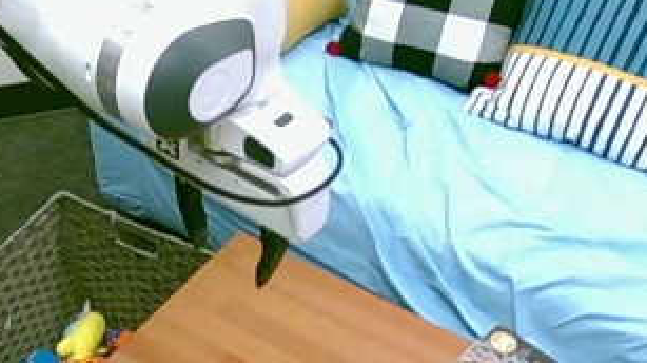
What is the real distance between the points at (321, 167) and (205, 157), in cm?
11.5
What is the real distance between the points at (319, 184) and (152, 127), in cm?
17.5
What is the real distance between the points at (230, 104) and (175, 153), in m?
0.18
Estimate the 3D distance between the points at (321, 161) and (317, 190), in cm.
2.5
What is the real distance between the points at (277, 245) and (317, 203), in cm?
8.5
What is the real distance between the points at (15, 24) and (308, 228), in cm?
29.3
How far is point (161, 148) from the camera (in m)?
0.80
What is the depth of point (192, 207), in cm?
83.0
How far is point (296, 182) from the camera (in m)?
0.69
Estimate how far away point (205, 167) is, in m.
0.77
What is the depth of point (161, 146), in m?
0.80
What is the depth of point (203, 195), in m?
0.83
